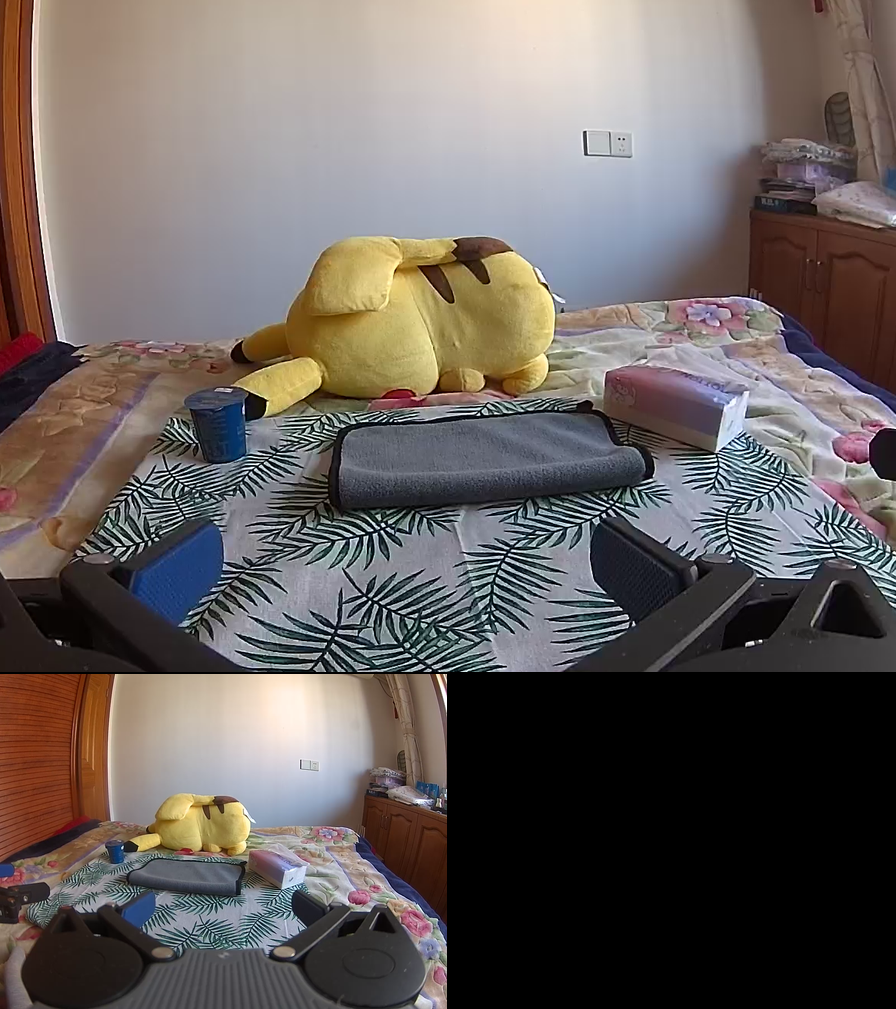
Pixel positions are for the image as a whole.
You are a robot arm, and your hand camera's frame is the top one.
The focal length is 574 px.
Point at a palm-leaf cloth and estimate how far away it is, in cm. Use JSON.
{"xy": [406, 597], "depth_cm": 37.6}
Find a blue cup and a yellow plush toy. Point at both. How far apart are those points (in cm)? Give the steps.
Blue cup: pixel (218, 424), depth: about 56.5 cm
Yellow plush toy: pixel (421, 339), depth: about 78.4 cm
Gap across the image: about 23.7 cm
Depth gap = 78.4 - 56.5 = 21.9 cm
Total distance = sqrt(gap across the image^2 + depth gap^2) = sqrt(23.7^2 + 21.9^2) = 32.3 cm
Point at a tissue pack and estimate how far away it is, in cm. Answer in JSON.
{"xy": [676, 405], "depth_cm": 57.4}
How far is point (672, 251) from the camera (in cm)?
180.8
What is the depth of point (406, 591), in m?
0.381
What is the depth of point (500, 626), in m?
0.343
